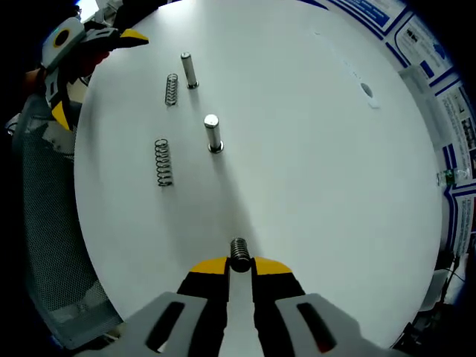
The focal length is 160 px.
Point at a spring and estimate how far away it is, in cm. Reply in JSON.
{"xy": [239, 255], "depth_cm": 11.5}
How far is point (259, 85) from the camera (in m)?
0.187
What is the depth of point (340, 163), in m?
0.182
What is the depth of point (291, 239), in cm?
16.4
